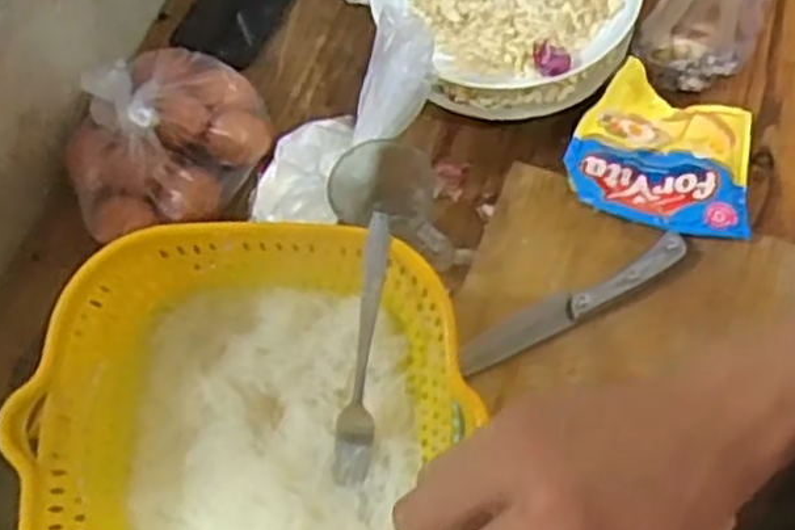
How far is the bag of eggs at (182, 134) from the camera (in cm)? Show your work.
Endpoints: (68, 144), (272, 144)
True size ≈ 15.3 cm
Size in the image = 272 - 68 = 204 px
Focal length ≈ 900 px
Depth = focal length * true size / size in the image = 900 * 15.3 / 204 = 67.5 cm
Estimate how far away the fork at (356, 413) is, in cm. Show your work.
Endpoints: (385, 215), (347, 485)
True size ≈ 16.0 cm
Size in the image = sqrt((385 - 347)^2 + (485 - 215)^2) = 273 px
Depth = focal length * true size / size in the image = 900 * 16.0 / 273 = 52.7 cm
